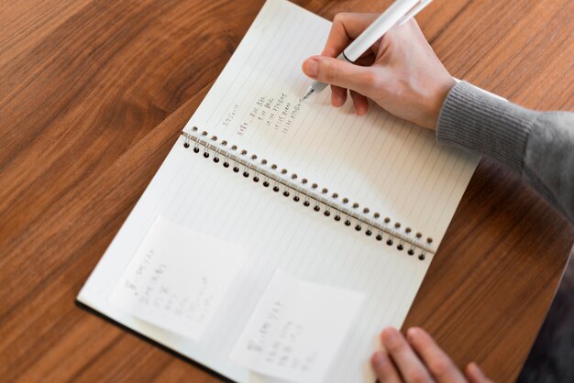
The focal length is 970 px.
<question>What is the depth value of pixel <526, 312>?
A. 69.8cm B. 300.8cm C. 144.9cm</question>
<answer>A</answer>
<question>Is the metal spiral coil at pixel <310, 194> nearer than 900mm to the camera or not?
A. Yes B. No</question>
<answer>A</answer>
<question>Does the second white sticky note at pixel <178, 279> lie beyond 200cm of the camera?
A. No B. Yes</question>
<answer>A</answer>
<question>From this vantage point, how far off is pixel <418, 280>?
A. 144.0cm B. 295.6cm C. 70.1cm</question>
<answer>C</answer>
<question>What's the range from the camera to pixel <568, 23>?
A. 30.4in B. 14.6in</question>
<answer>A</answer>
